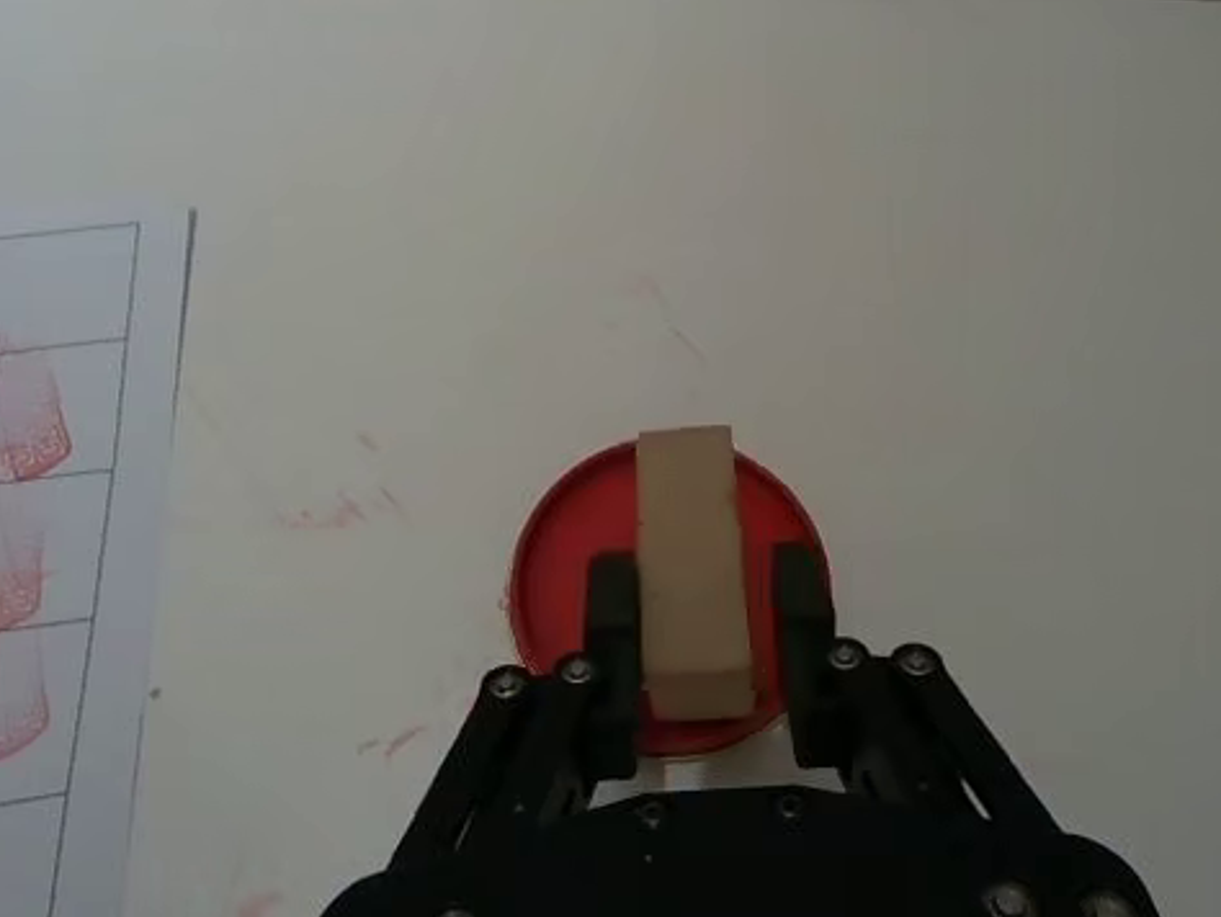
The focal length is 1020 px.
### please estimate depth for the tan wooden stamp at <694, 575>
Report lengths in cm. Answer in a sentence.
The tan wooden stamp at <694, 575> appears at a camera distance of 17.2 cm.

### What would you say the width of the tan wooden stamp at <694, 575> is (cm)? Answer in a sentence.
A gripper closing on the tan wooden stamp at <694, 575> needs an opening of about 1.8 cm.

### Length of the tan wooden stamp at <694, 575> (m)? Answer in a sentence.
Measured along its longest side, the tan wooden stamp at <694, 575> is about 0.050 m.

